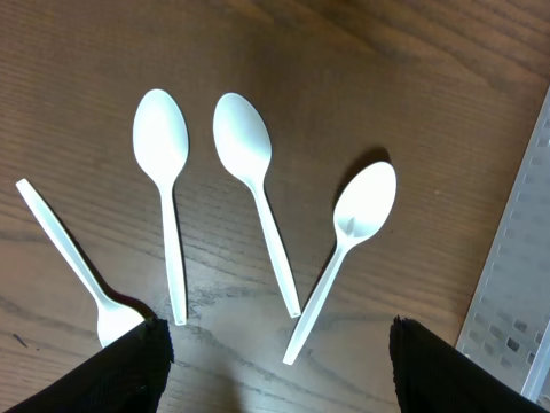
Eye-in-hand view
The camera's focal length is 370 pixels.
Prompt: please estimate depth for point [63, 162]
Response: Approximately 25.7 centimeters.

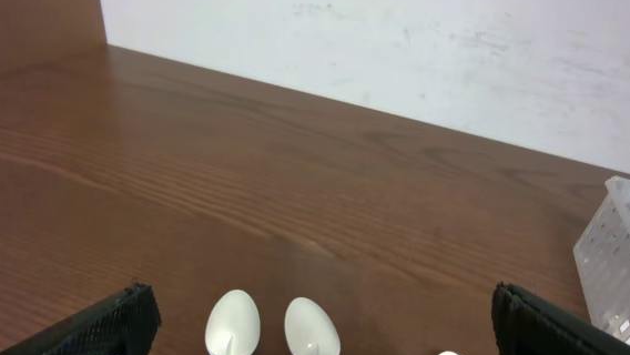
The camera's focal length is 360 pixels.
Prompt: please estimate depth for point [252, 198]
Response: Approximately 37.8 centimeters.

